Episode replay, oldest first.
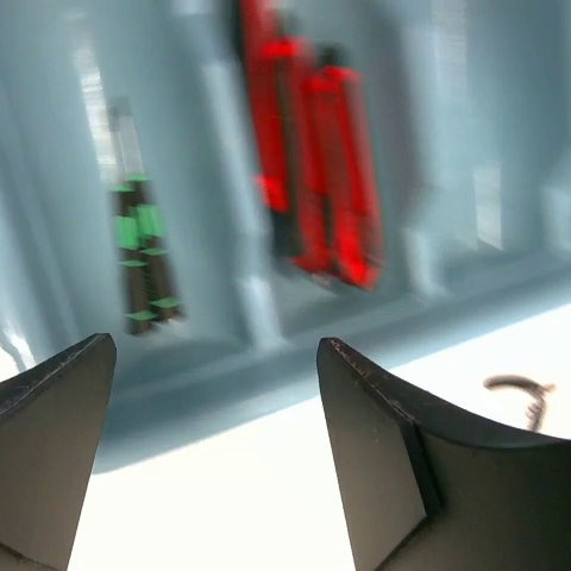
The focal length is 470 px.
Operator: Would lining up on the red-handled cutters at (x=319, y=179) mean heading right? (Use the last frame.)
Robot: yes
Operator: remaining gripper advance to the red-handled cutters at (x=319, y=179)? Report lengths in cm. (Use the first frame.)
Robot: The gripper's remaining advance to be level with the red-handled cutters at (x=319, y=179) is 16.3 centimetres.
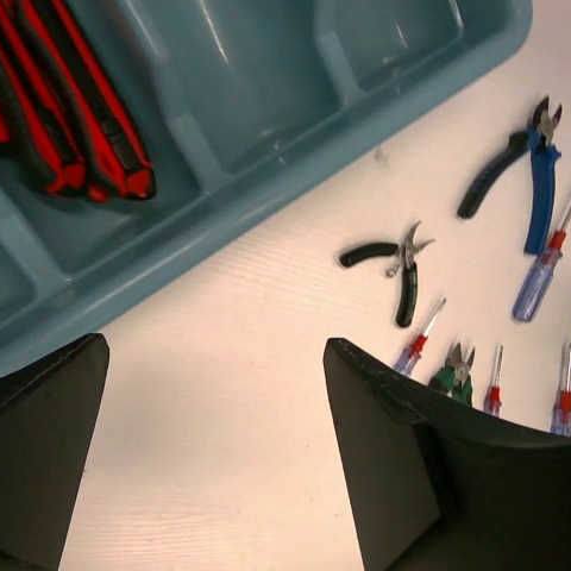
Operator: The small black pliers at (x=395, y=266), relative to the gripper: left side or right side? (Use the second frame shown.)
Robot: Horizontally, the small black pliers at (x=395, y=266) are offset from the gripper to the right.
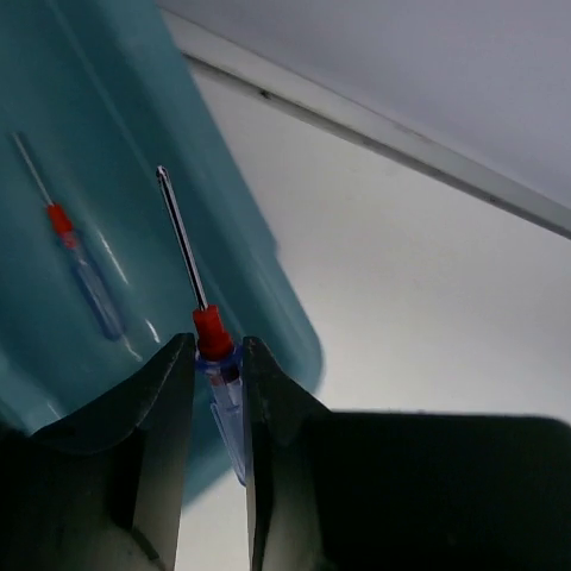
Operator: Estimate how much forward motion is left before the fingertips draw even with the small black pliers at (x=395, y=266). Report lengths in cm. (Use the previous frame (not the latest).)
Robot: The small black pliers at (x=395, y=266) lie ahead of the gripper tips, along the gripper axis, by 20.5 centimetres.
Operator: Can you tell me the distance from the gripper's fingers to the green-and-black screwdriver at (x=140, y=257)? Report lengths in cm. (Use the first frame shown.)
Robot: The separation between the fingertips and the green-and-black screwdriver at (x=140, y=257) measures 16.7 centimetres.
